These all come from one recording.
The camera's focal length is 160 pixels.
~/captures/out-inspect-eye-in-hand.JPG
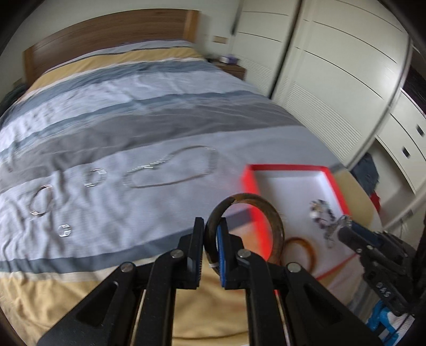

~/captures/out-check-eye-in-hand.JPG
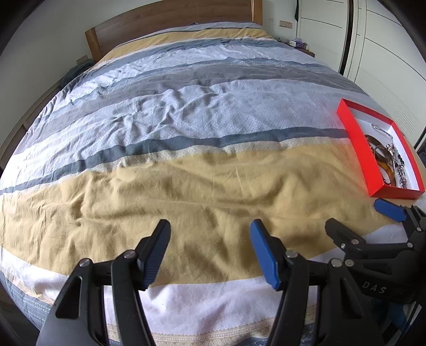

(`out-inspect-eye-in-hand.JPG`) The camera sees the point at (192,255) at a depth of 7.9 centimeters.
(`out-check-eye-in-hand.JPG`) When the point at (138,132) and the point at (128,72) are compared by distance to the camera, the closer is the point at (138,132).
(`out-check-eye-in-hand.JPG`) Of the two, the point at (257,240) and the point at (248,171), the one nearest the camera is the point at (257,240).
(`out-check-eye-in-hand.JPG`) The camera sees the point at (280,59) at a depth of 47.7 centimeters.
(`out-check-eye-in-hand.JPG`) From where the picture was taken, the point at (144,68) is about 50.4 centimeters away.
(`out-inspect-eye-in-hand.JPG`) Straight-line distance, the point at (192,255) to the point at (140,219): 16.2 centimeters.
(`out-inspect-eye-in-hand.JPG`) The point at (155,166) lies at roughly 27.4 centimeters from the camera.
